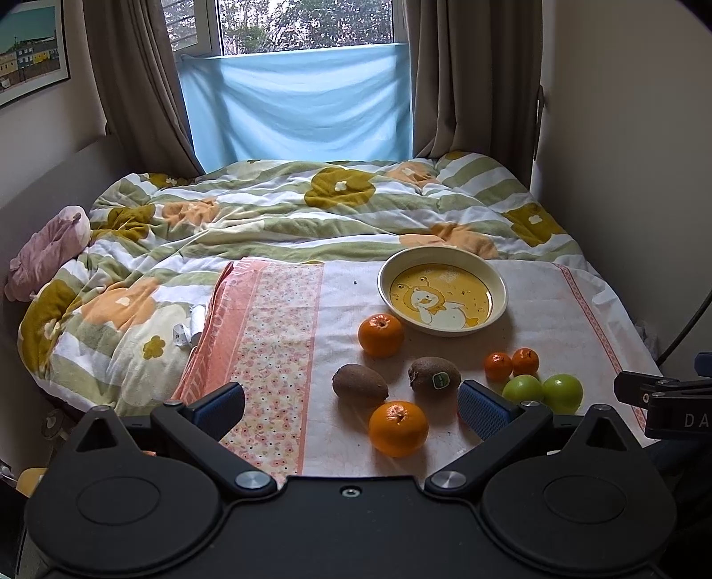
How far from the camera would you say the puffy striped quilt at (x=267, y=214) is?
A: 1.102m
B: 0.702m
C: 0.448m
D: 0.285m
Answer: A
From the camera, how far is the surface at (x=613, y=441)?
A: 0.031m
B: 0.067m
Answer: B
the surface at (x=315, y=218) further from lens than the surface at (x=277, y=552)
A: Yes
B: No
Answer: A
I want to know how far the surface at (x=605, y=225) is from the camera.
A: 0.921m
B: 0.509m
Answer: A
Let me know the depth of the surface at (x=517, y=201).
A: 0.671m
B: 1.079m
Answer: B
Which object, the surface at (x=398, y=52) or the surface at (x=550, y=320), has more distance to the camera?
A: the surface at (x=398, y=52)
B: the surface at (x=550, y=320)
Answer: A
